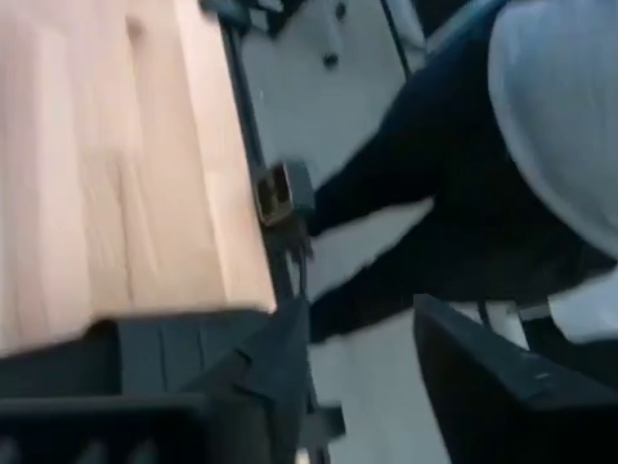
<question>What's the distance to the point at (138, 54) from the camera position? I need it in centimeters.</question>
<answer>approximately 36.3 cm</answer>
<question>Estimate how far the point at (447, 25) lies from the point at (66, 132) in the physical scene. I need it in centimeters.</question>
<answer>approximately 262.9 cm</answer>
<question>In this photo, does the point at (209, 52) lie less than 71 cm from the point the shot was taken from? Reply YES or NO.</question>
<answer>YES</answer>
